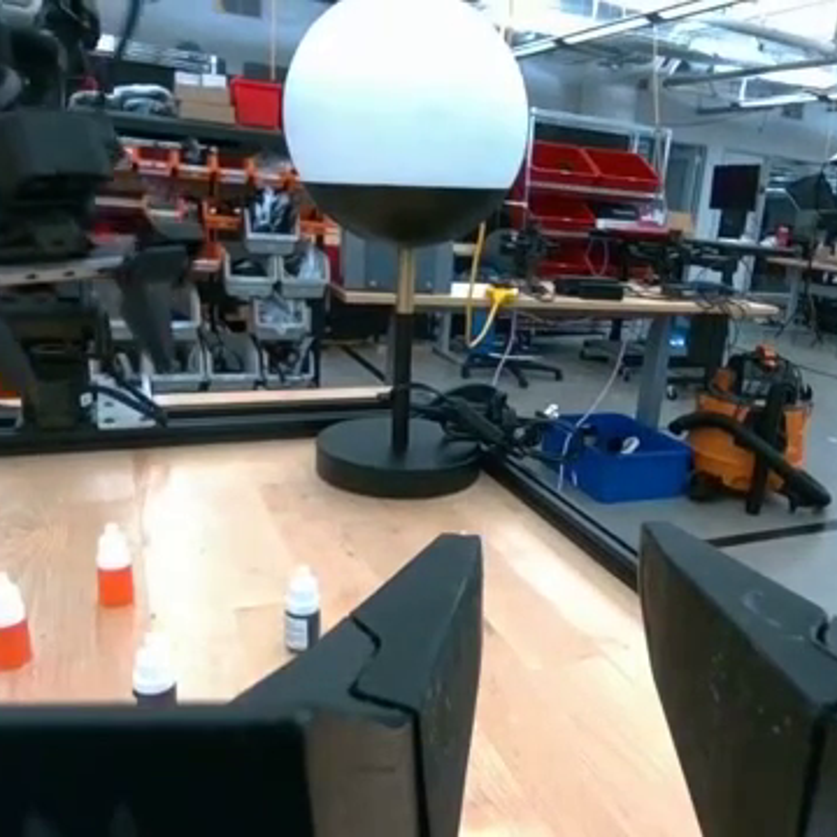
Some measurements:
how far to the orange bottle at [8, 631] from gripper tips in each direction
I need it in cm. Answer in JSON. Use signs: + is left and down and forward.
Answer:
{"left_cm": 25.9, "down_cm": 17.9, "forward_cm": 22.4}
